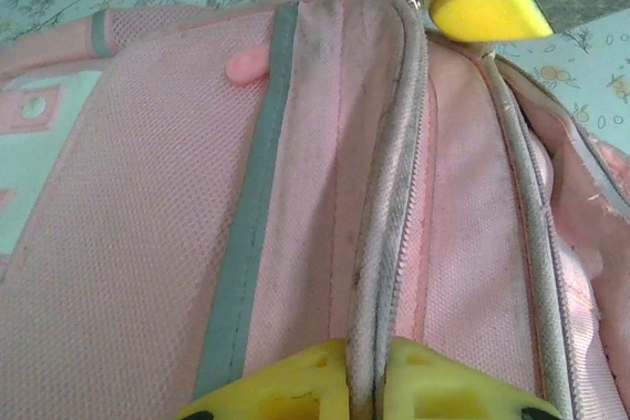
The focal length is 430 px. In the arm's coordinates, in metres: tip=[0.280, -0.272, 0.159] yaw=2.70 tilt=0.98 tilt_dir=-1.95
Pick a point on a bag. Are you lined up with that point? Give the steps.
Bag: at (251, 184)
Spot straight below the gripper: (366, 362)
Error right in the picture ~ -0.032 m
Error up in the picture ~ 0.050 m
Picture right, in the arm's axes = (cos(yaw), sin(yaw)) = (cos(2.70), sin(2.70)) = (-0.904, 0.427)
Picture up, in the arm's axes = (-sin(yaw), cos(yaw)) = (-0.427, -0.904)
Move = error right * picture right + error up * picture up = -0.032 * (-0.904, 0.427) + 0.050 * (-0.427, -0.904) = (0.008, -0.059) m
Target = tip + move = (0.280, -0.272) + (0.008, -0.059) = (0.288, -0.331) m
Length of the move = sqrt(0.008**2 + (-0.059)**2) = 0.060 m
Lined up (within 0.02 m)? 0.060 >= 0.02, so no
